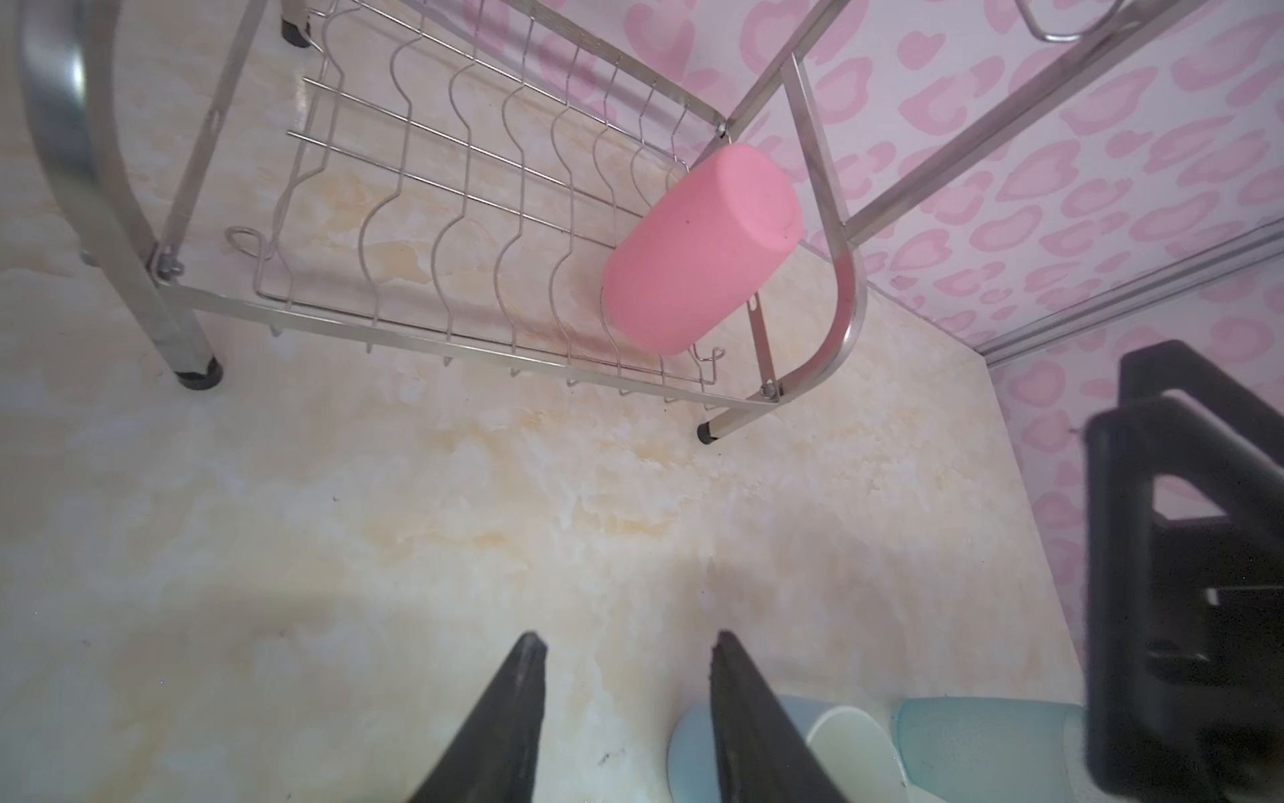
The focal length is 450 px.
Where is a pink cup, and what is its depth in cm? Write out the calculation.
Position in the image: (719, 232)
Opposite edges: (655, 205), (749, 298)
Size in the image = √((749 − 655)² + (298 − 205)²) = 132 px
Real size ≈ 6.9 cm
Depth = focal length × real size ÷ size in the image = 450 × 6.9 ÷ 132 = 23.5 cm
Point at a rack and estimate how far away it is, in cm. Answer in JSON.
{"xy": [559, 188], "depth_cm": 37.3}
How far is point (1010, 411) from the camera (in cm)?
73.7
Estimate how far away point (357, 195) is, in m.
0.281
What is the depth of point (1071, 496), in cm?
65.3
